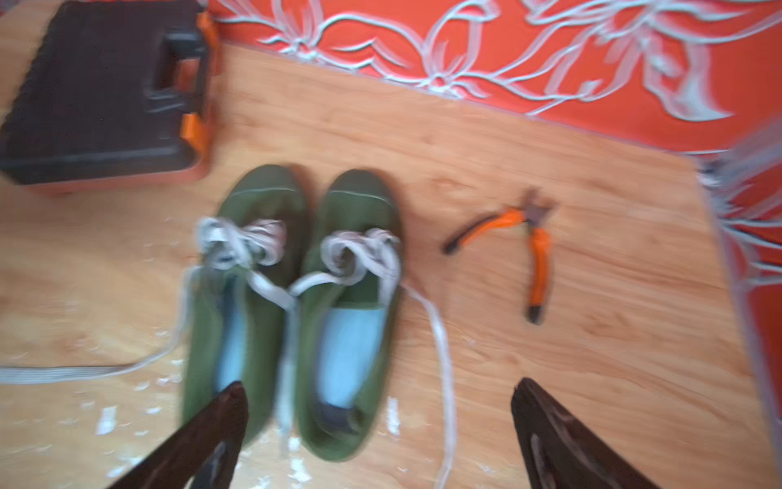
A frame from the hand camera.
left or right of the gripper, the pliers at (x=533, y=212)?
right
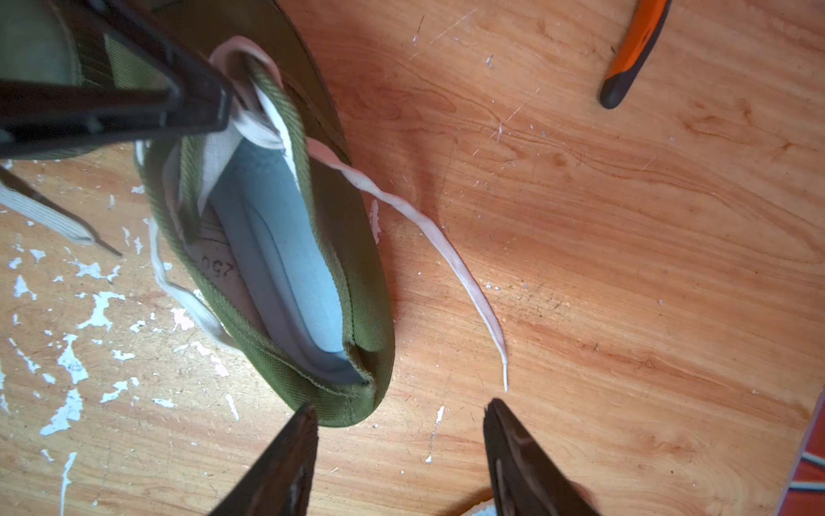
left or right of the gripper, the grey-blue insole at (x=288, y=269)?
left
